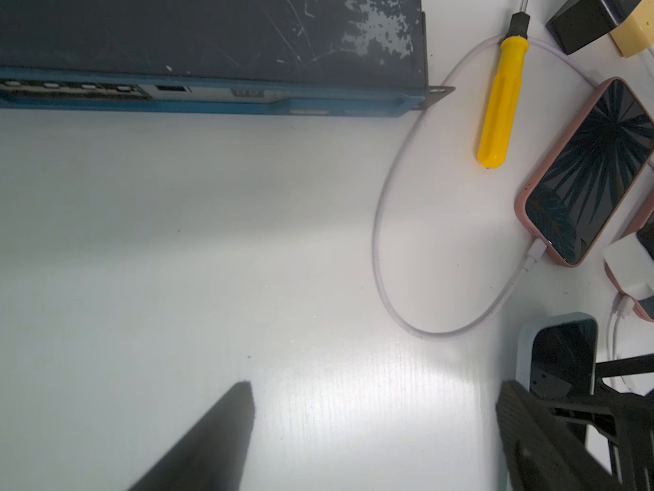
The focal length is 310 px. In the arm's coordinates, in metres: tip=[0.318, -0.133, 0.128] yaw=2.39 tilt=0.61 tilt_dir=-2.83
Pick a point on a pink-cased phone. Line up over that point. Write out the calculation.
Pink-cased phone: at (589, 169)
Going straight down, the gripper lands at: (317, 309)
Error right in the picture ~ 0.215 m
Error up in the picture ~ 0.093 m
Picture right, in the arm's axes = (cos(yaw), sin(yaw)) = (cos(2.39), sin(2.39)) = (-0.731, 0.683)
Picture up, in the arm's axes = (-sin(yaw), cos(yaw)) = (-0.683, -0.731)
Move = error right * picture right + error up * picture up = 0.215 * (-0.731, 0.683) + 0.093 * (-0.683, -0.731) = (-0.221, 0.079) m
Target = tip + move = (0.318, -0.133) + (-0.221, 0.079) = (0.097, -0.054) m
Distance to move = sqrt((-0.221)**2 + 0.079**2) = 0.235 m
Already lined up (within 0.02 m)? 0.235 >= 0.02, so no
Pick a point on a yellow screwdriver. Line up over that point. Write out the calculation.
Yellow screwdriver: at (501, 101)
Going straight down, the gripper lands at: (317, 309)
Error right in the picture ~ 0.128 m
Error up in the picture ~ 0.135 m
Picture right, in the arm's axes = (cos(yaw), sin(yaw)) = (cos(2.39), sin(2.39)) = (-0.731, 0.683)
Picture up, in the arm's axes = (-sin(yaw), cos(yaw)) = (-0.683, -0.731)
Move = error right * picture right + error up * picture up = 0.128 * (-0.731, 0.683) + 0.135 * (-0.683, -0.731) = (-0.186, -0.011) m
Target = tip + move = (0.318, -0.133) + (-0.186, -0.011) = (0.132, -0.144) m
Distance to move = sqrt((-0.186)**2 + (-0.011)**2) = 0.186 m
Already lined up (within 0.02 m)? 0.186 >= 0.02, so no
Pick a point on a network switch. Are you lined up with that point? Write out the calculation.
Network switch: at (170, 9)
Going straight down, the gripper lands at: (317, 309)
Error right in the picture ~ -0.075 m
Error up in the picture ~ 0.140 m
Picture right, in the arm's axes = (cos(yaw), sin(yaw)) = (cos(2.39), sin(2.39)) = (-0.731, 0.683)
Picture up, in the arm's axes = (-sin(yaw), cos(yaw)) = (-0.683, -0.731)
Move = error right * picture right + error up * picture up = -0.075 * (-0.731, 0.683) + 0.140 * (-0.683, -0.731) = (-0.041, -0.154) m
Target = tip + move = (0.318, -0.133) + (-0.041, -0.154) = (0.277, -0.287) m
Distance to move = sqrt((-0.041)**2 + (-0.154)**2) = 0.159 m
Lined up (within 0.02 m)? 0.159 >= 0.02, so no
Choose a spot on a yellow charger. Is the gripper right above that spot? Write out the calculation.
Yellow charger: at (640, 24)
Going straight down, the gripper lands at: (317, 309)
Error right in the picture ~ 0.259 m
Error up in the picture ~ 0.206 m
Picture right, in the arm's axes = (cos(yaw), sin(yaw)) = (cos(2.39), sin(2.39)) = (-0.731, 0.683)
Picture up, in the arm's axes = (-sin(yaw), cos(yaw)) = (-0.683, -0.731)
Move = error right * picture right + error up * picture up = 0.259 * (-0.731, 0.683) + 0.206 * (-0.683, -0.731) = (-0.330, 0.026) m
Target = tip + move = (0.318, -0.133) + (-0.330, 0.026) = (-0.012, -0.107) m
Distance to move = sqrt((-0.330)**2 + 0.026**2) = 0.331 m
Lined up (within 0.02 m)? 0.331 >= 0.02, so no
